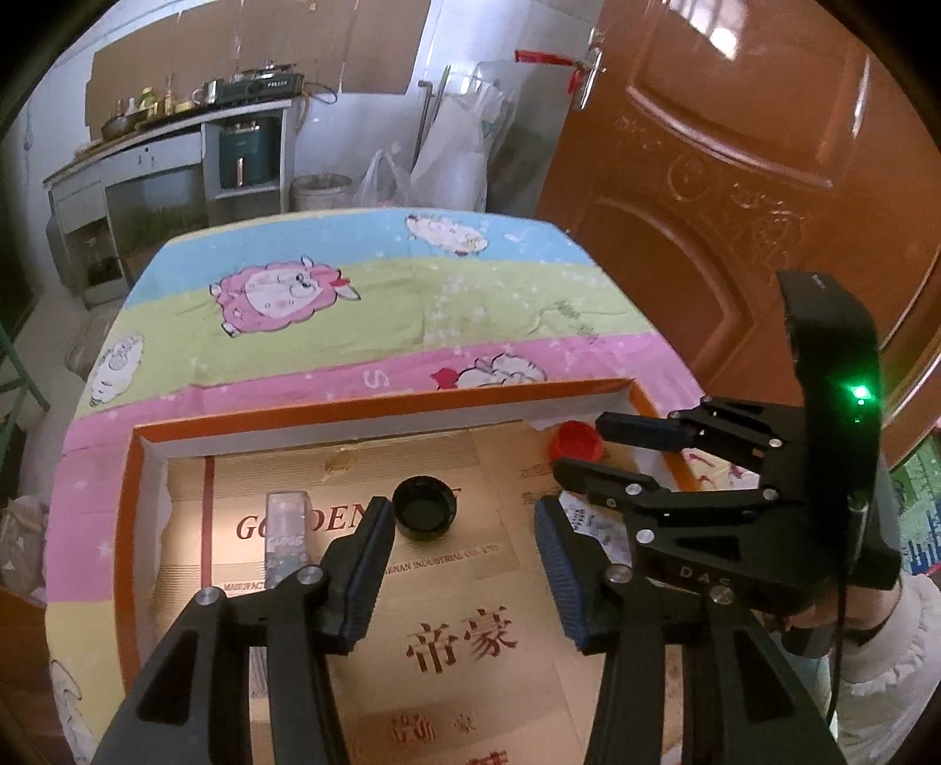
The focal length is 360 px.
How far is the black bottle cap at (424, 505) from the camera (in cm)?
16.9
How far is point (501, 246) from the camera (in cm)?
37.9
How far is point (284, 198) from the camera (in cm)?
113.8
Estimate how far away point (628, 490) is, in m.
0.14
